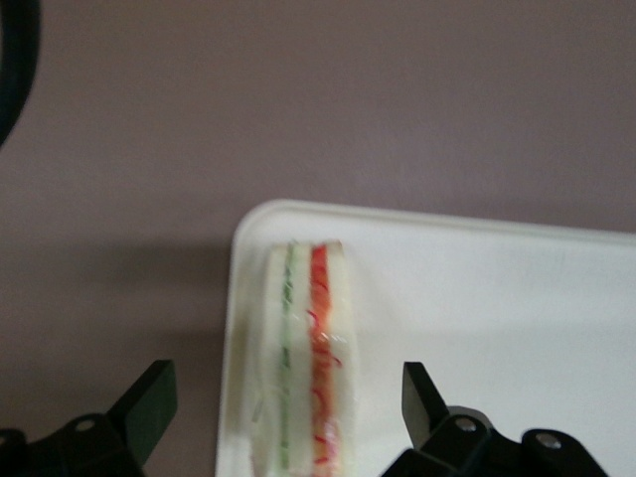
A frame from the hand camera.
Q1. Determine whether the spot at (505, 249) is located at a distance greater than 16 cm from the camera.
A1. yes

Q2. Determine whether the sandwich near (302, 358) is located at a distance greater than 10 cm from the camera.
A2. yes

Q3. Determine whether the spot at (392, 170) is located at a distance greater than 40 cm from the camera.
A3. no

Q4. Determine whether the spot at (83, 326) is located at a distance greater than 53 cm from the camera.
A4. no

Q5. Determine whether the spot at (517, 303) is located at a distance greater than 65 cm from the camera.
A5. no

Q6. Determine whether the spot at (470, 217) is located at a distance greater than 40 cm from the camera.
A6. no

